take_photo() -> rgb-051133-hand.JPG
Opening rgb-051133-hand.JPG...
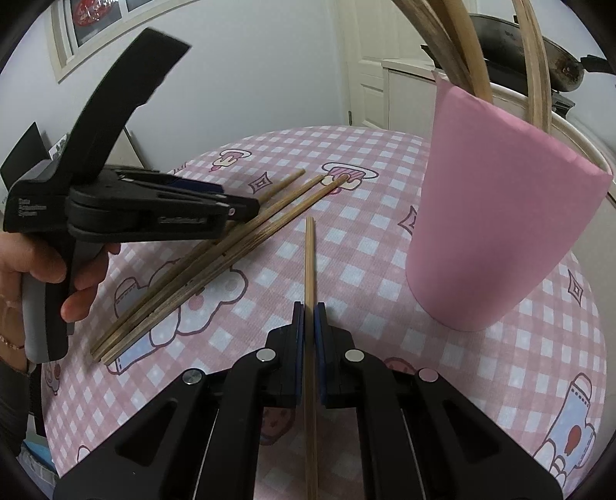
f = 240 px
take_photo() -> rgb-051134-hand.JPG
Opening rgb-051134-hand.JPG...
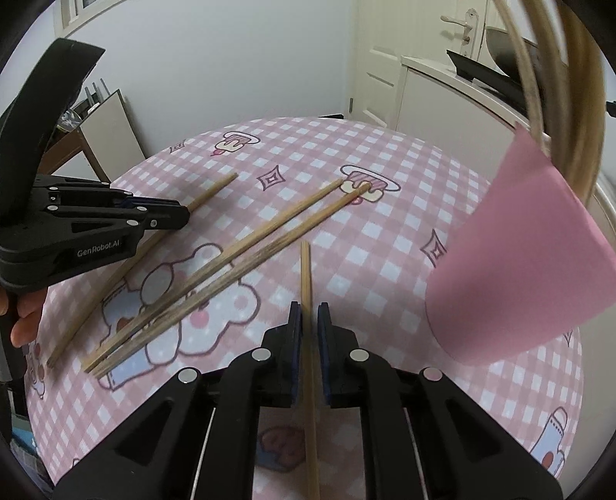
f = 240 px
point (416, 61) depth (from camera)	31 cm
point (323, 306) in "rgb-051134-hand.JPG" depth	11 cm
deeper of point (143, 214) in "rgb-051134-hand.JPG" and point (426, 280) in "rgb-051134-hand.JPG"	Point (426, 280) in "rgb-051134-hand.JPG"
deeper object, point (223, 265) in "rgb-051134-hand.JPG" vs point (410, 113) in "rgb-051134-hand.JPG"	Point (410, 113) in "rgb-051134-hand.JPG"
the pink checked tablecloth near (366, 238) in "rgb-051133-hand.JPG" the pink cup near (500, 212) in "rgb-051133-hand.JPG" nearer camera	The pink cup
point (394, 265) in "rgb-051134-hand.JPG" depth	14 cm
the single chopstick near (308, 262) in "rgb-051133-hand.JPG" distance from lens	15 cm
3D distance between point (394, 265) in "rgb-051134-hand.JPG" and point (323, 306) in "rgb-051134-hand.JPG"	6 cm
